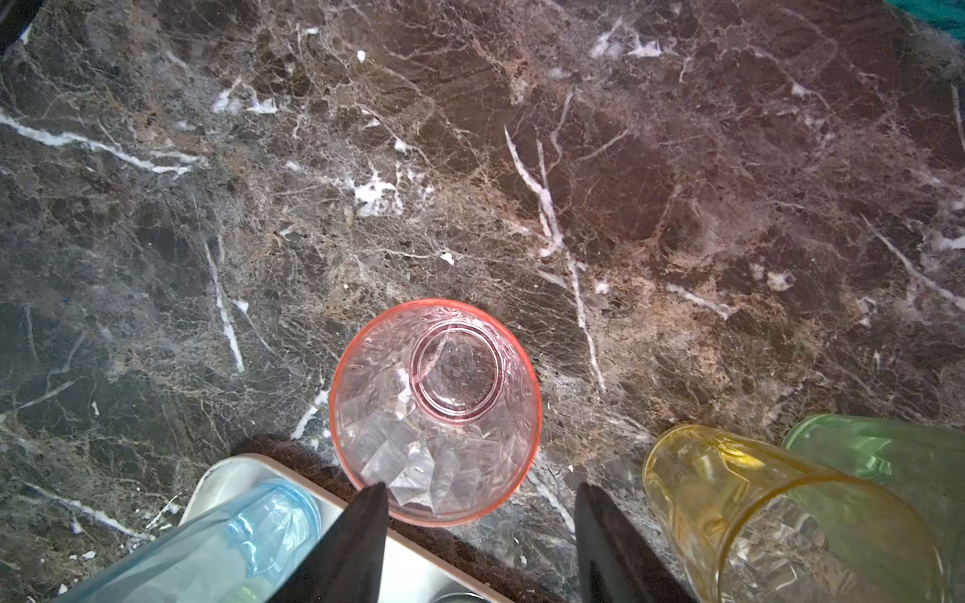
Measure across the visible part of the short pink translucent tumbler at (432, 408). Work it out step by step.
Physical size ≈ 8.3 cm
Opposite edges: (350, 342), (521, 480)
Apparent size = √((521 − 350)² + (480 − 342)²) = 220 px
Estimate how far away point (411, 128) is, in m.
0.22
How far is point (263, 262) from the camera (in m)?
0.23
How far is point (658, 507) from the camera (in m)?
0.19
